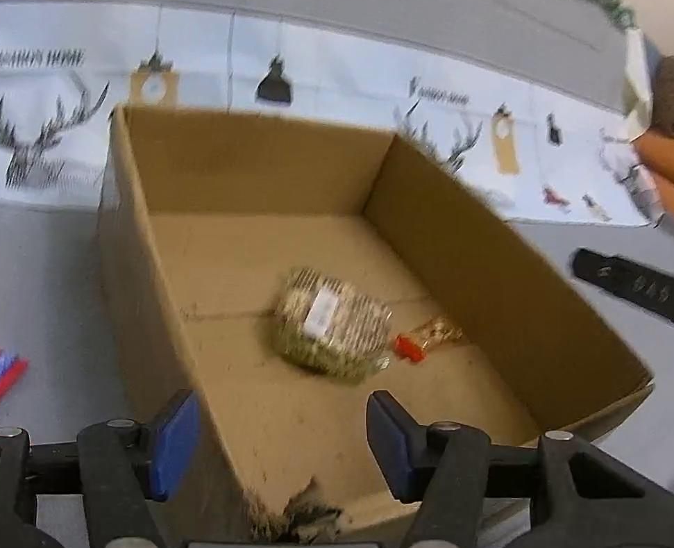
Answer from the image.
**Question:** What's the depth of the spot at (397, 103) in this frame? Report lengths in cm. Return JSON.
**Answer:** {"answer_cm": 77.7}

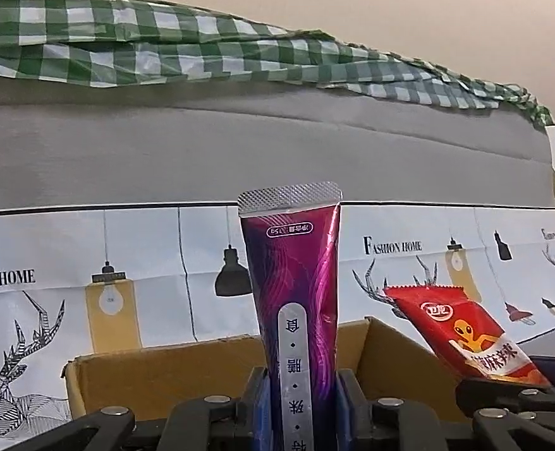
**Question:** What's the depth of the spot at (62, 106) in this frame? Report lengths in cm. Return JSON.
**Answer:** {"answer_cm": 50.7}

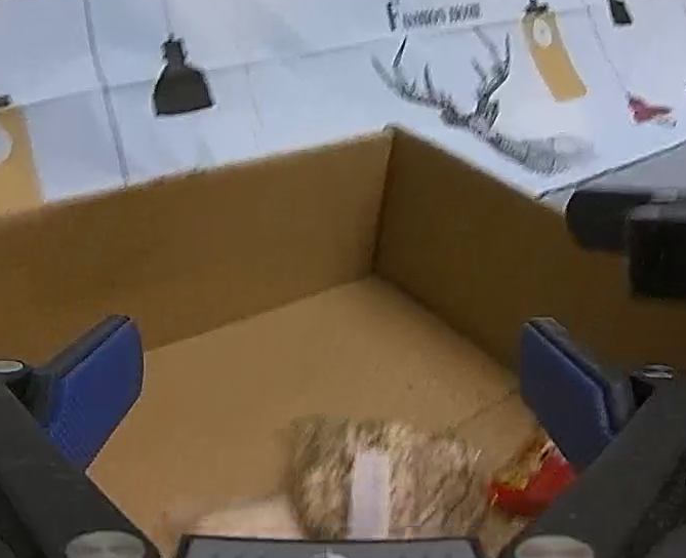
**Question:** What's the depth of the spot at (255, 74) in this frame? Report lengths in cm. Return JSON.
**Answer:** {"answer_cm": 65.2}

